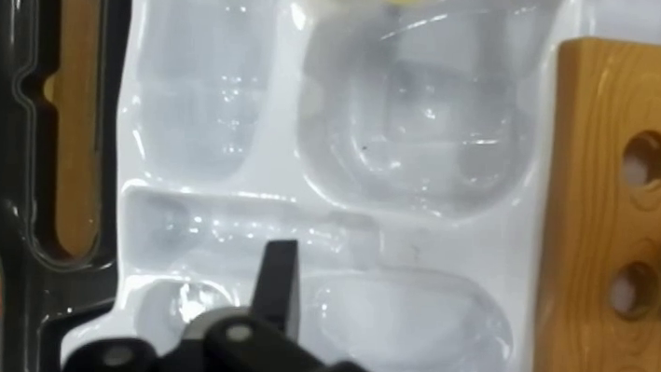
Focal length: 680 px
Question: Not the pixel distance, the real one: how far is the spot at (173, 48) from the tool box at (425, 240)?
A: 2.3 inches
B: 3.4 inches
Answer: B

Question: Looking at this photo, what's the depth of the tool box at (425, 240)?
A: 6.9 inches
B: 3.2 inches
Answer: A

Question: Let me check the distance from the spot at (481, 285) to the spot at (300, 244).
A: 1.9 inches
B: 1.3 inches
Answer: A

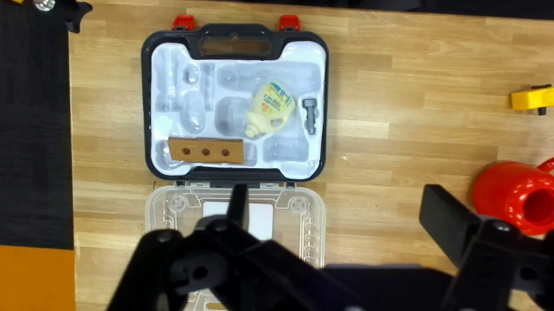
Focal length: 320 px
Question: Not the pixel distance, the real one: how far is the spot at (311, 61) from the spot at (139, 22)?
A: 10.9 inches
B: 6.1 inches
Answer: A

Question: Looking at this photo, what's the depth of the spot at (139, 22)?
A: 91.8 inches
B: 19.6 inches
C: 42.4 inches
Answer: B

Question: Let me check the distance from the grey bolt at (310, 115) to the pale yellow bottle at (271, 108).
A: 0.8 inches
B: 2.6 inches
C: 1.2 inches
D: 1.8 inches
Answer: B

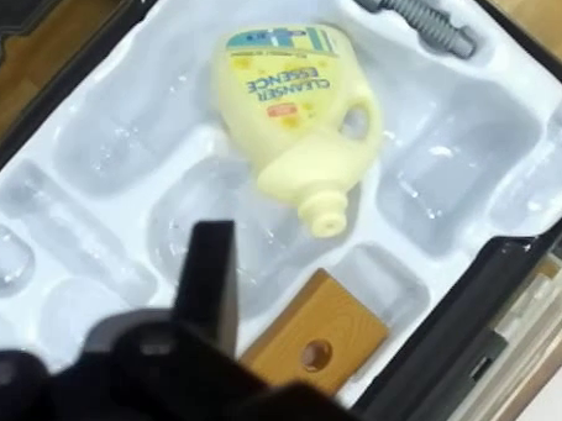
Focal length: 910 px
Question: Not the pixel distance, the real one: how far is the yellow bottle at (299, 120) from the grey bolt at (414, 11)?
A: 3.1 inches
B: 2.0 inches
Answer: A

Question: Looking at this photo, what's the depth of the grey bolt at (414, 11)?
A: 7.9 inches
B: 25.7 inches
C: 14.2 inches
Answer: C

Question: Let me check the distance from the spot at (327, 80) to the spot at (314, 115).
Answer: 0.8 inches

